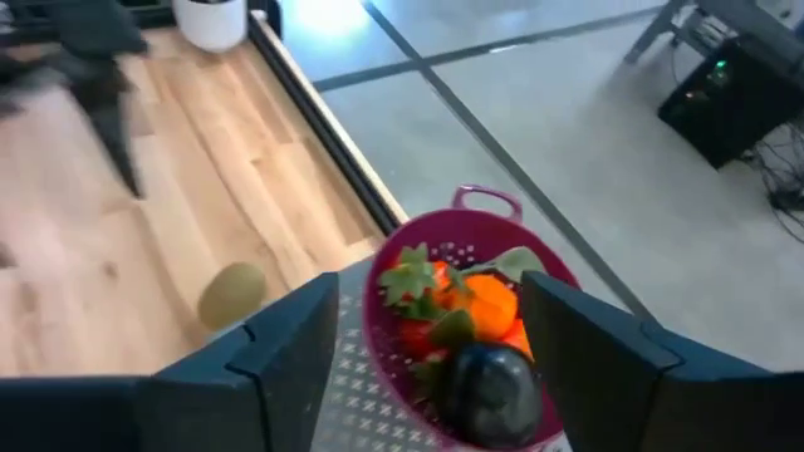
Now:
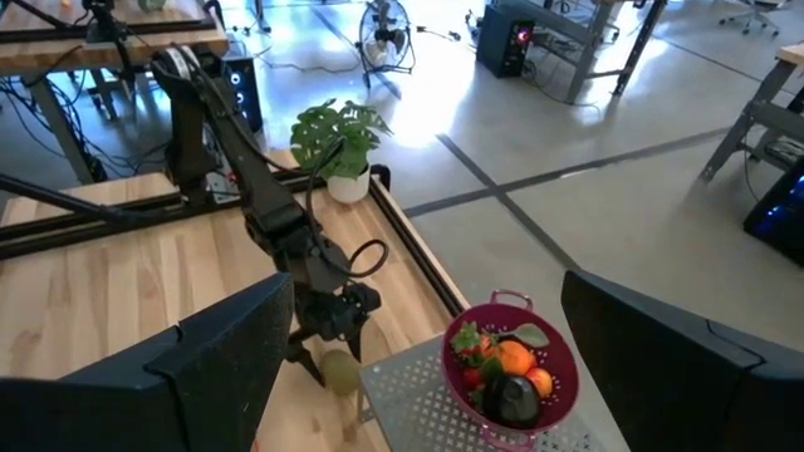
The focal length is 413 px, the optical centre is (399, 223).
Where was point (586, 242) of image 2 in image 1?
[512, 126]
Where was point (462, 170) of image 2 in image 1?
[383, 37]
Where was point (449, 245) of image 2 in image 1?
[366, 126]
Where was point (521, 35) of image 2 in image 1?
out of view
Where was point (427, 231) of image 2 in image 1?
[341, 108]
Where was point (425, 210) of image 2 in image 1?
[339, 83]
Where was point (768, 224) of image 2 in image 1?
[681, 110]
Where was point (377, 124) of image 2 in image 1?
out of view
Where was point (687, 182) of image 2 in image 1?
[613, 64]
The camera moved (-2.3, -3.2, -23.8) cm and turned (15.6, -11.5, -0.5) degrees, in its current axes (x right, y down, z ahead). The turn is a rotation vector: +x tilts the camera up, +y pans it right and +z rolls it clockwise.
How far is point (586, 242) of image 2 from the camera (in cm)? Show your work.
Same point in image 1: (512, 126)
Lens distortion: small
Corrected for the turn = (512, 126) rotated by (-15.6, 11.5, 0.5) degrees = (604, 239)
Parallax in x = 604 - 586 = 18 px
Pixels from centre = 604 - 399 = 205 px
Depth = (focal length · move right - pixels from centre · move ahead) / parallax = (413 · (-2.3) - 205 · (-23.8)) / 18 = (-949.9 - (-4879)) / 18 = 3929.1 / 18 = 218.3 cm
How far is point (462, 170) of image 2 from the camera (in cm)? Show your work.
Same point in image 1: (383, 37)
Lens distortion: small
Corrected for the turn = (383, 37) rotated by (-15.6, 11.5, 0.5) degrees = (466, 159)
Parallax in y = 159 - 170 = -11 px
Pixels from centre = 159 - 223 = -64 px
Depth = (focal length · move down - pixels from centre · move ahead) / parallax = (413 · (-3.2) - (-64) · (-23.8)) / (-11) = (-1321.6 - 1523.2) / (-11) = -2844.8 / (-11) = 258.6 cm
